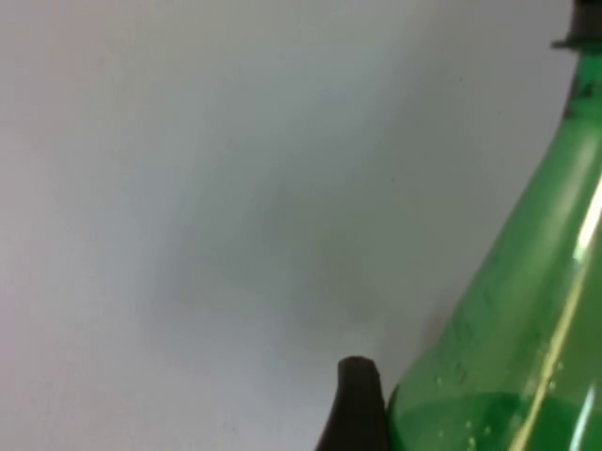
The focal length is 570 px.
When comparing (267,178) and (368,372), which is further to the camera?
(267,178)

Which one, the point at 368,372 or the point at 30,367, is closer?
the point at 368,372

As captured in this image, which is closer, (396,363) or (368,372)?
(368,372)

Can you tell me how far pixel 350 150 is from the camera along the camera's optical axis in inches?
5.69

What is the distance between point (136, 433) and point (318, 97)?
0.331 ft

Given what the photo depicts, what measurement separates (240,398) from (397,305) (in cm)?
4.8

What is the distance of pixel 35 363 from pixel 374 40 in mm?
122

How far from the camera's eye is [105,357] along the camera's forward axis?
0.153 metres

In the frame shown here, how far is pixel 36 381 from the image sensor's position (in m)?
0.155

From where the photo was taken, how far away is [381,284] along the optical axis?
14.8cm

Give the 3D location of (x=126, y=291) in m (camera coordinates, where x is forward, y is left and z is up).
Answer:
(0.151, 0.046, -0.013)

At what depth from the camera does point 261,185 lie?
146mm

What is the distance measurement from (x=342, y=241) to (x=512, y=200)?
4.3cm

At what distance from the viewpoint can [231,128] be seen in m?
0.145

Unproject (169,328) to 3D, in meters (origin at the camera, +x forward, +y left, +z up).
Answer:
(0.152, 0.034, -0.023)

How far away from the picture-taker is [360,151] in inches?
5.69

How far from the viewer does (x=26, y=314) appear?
0.502 ft

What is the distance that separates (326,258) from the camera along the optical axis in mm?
148

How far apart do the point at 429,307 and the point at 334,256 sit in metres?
0.028

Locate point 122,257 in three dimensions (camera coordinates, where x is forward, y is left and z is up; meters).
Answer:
(0.150, 0.046, -0.004)

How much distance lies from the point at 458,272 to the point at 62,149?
0.106 m
